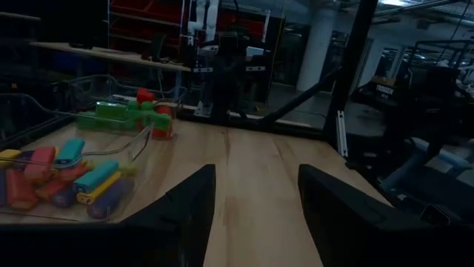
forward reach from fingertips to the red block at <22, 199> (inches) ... 6.3
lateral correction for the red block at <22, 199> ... left
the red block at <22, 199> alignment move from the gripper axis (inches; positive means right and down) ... (-11.3, 4.9)
